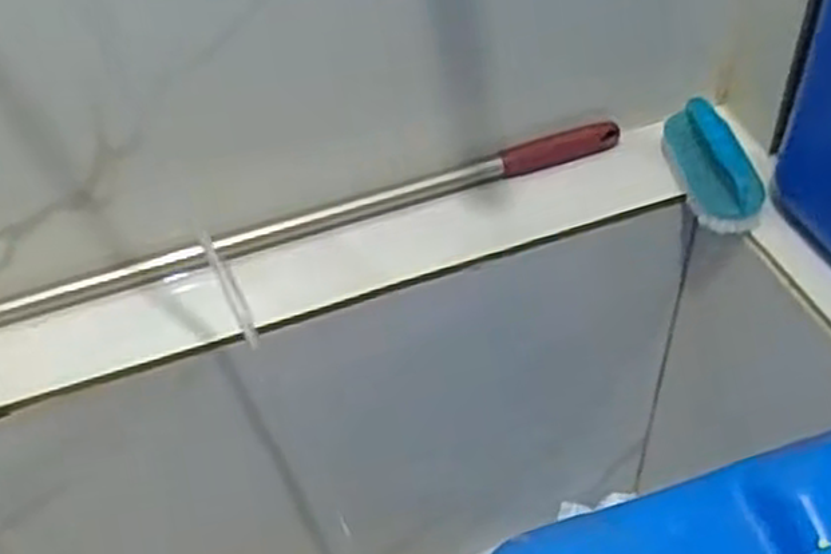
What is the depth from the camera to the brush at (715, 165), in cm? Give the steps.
Opposite edges: (685, 103), (748, 230)
Real size across the view ≈ 10.9 cm
Size in the image = √((748 − 685)² + (230 − 103)²) = 142 px
Focal length ≈ 1000 px
Distance = focal length × real size ÷ size in the image = 1000 × 10.9 ÷ 142 = 76.8 cm
